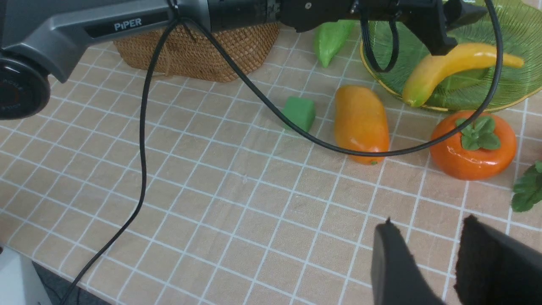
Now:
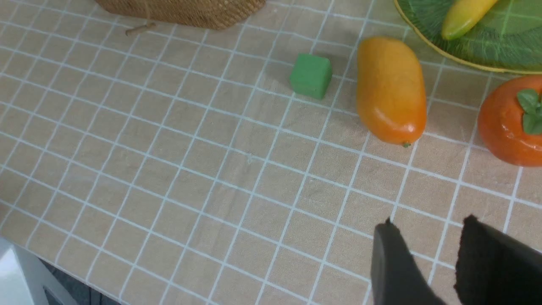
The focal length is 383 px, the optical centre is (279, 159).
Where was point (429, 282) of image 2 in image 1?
hidden
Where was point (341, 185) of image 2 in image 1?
[322, 199]
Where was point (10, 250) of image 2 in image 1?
[15, 259]
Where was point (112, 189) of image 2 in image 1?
[121, 205]
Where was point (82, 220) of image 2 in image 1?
[89, 232]
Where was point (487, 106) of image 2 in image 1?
[435, 133]
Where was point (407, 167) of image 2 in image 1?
[376, 185]
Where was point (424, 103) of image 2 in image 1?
[387, 131]
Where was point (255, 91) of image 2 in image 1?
[252, 128]
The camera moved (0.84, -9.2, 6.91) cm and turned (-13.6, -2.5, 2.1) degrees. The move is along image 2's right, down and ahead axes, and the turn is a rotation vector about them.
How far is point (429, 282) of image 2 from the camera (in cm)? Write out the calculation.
In image 1: hidden, so can't triangulate
Estimated depth ≈ 35.6 cm
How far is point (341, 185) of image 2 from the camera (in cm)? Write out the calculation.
In image 1: (322, 199)
Lens distortion: small
Corrected for the turn = (322, 199) rotated by (13.6, 2.5, -2.1) degrees = (339, 106)
Parallax in y = 106 - 185 = -79 px
Pixels from centre = 106 - 159 = -53 px
Depth = (focal length * move down - pixels from centre * move ahead) / parallax = (383 * (-9.2) - (-53) * 6.91) / (-79) = (-3523.6 - (-366.23)) / (-79) = -3157.37 / (-79) = 40.0 cm
